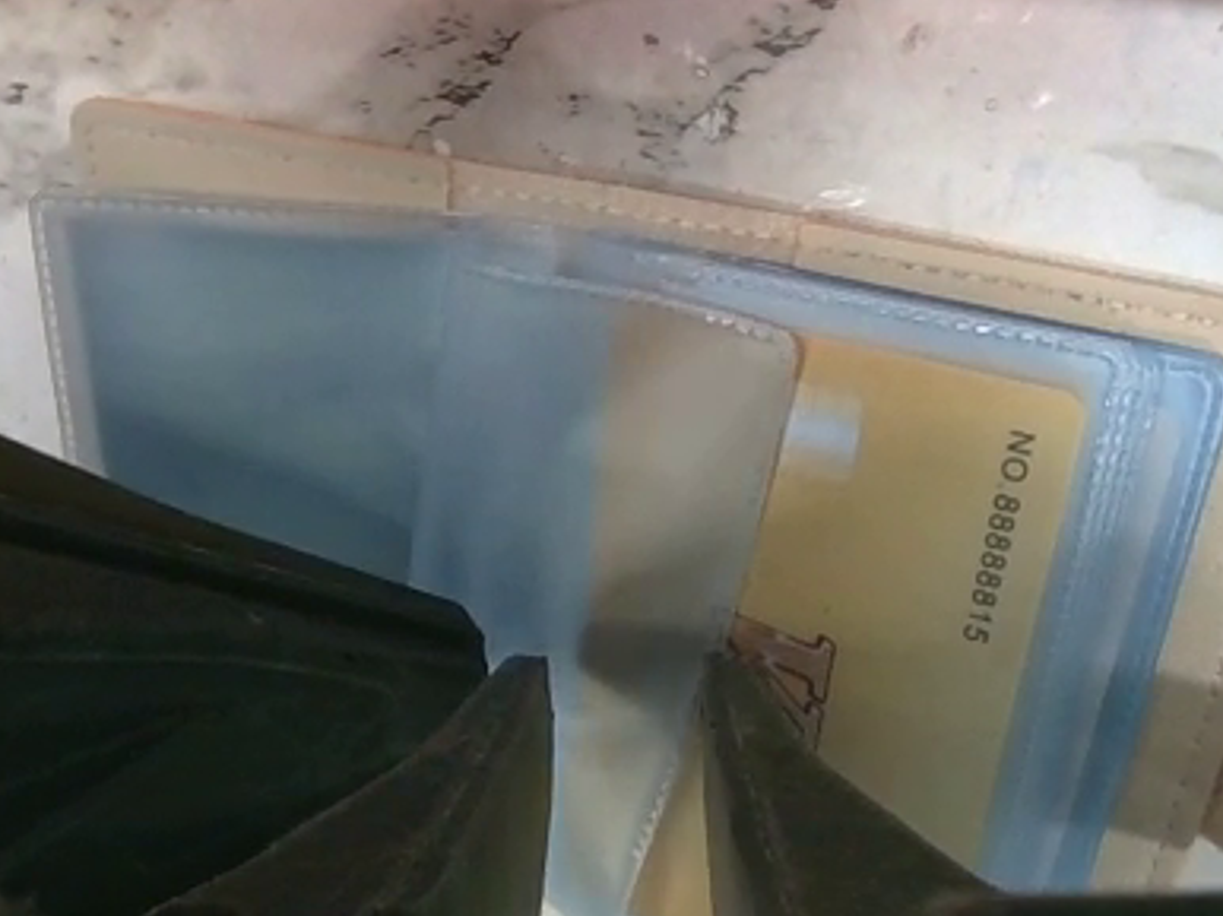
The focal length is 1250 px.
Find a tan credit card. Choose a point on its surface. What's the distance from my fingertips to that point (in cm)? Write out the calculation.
Where the fingertips would meet: at (623, 688), depth ≈ 14.9 cm
Tan credit card: at (914, 515), depth ≈ 14.3 cm
Forward = object depth − fingertip depth = 14.3 − 14.9 = -0.6 cm
Right of the fingertips ≈ 3.4 cm
Down from the fingertips ≈ -2.1 cm
Distance = √(forward² + right² + down²) = √((-0.6)² + 3.4² + (-2.1)²) = 4.0 cm
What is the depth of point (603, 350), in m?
0.148
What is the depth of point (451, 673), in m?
0.151
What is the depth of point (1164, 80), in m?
0.122
